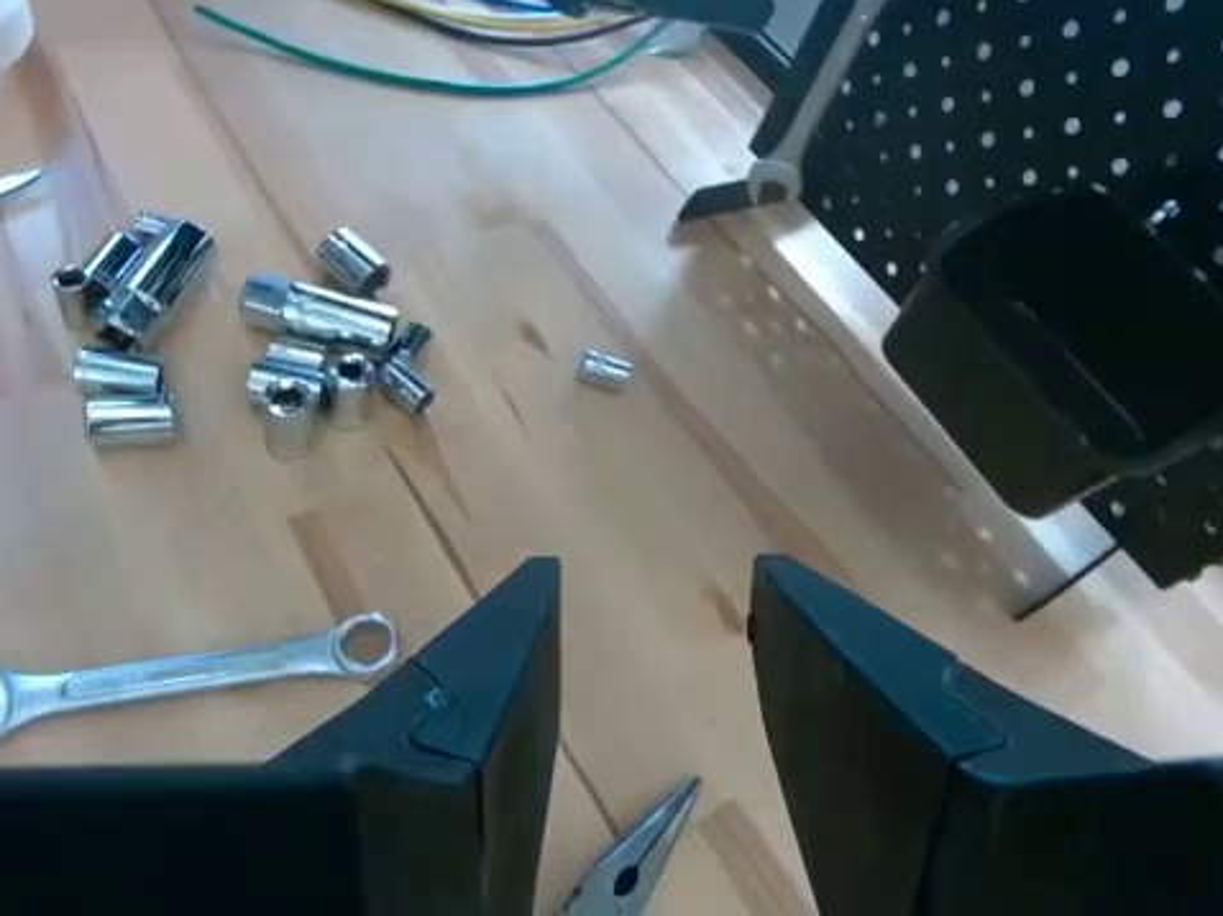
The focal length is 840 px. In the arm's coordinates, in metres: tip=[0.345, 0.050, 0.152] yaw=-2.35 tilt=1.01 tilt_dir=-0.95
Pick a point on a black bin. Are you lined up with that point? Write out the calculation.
Black bin: pixel (1088, 341)
Spot straight below the gripper: (498, 844)
Offset right in the image ≈ 0.210 m
Offset up in the image ≈ 0.179 m
Image right, in the arm's axes = (cos(yaw), sin(yaw)) = (cos(-2.35), sin(-2.35)) = (-0.703, -0.711)
Image up, in the arm's axes = (-sin(yaw), cos(yaw)) = (0.711, -0.703)
Move = offset right · image right + offset up · image up = 0.210 · (-0.703, -0.711) + 0.179 · (0.711, -0.703) = (-0.020, -0.275) m
Goal = tip + move = (0.345, 0.050) + (-0.020, -0.275) = (0.325, -0.225) m
Length of the move = √((-0.020)² + (-0.275)²) = 0.276 m
Lined up (within 0.02 m)? 0.276 ≥ 0.02, so no
